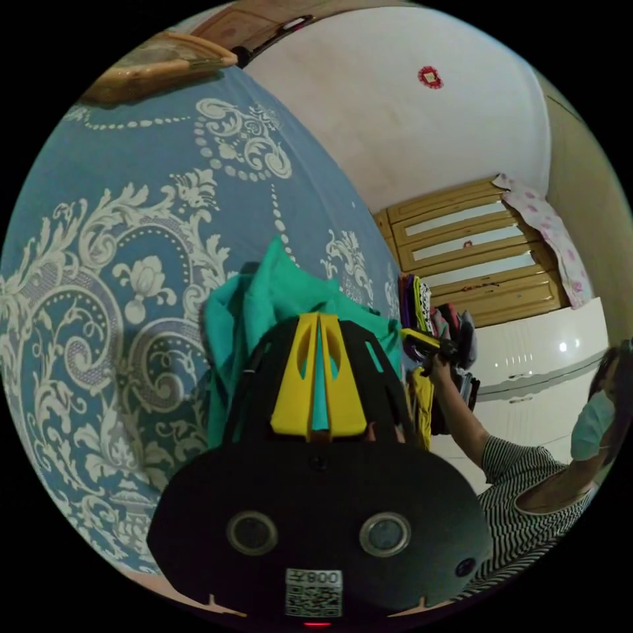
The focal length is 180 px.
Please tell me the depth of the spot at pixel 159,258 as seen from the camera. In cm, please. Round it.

About 15 cm

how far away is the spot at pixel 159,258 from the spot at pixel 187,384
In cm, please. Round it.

About 14 cm

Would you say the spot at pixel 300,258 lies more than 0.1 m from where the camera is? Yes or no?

Yes

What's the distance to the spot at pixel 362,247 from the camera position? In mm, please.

About 646 mm

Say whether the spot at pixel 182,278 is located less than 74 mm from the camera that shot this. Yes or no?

No

